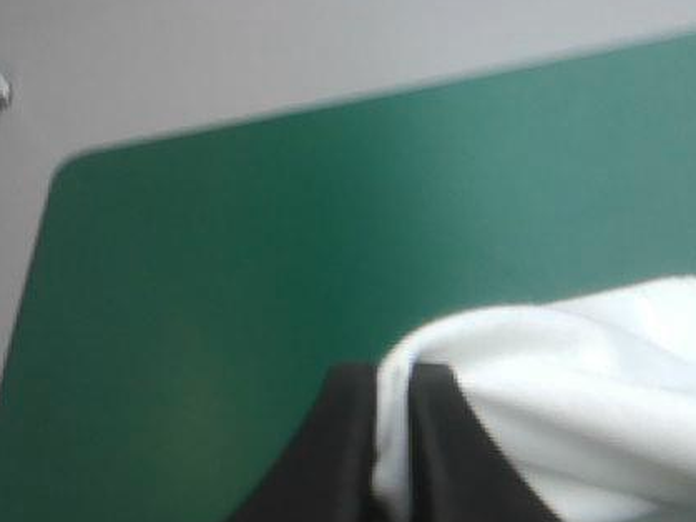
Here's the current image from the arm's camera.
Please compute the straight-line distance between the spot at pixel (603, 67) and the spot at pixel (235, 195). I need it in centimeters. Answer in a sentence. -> The direct distance between the spot at pixel (603, 67) and the spot at pixel (235, 195) works out to 35.0 centimeters.
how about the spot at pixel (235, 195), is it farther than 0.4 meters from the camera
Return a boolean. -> true
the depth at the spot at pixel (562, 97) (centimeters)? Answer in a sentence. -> In camera coordinates, the spot at pixel (562, 97) has a depth of 71.0 centimeters.
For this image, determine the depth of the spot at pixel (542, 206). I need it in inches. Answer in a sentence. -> The spot at pixel (542, 206) has a depth from the camera of 25.3 inches.
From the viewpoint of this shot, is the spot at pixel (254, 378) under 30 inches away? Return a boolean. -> true
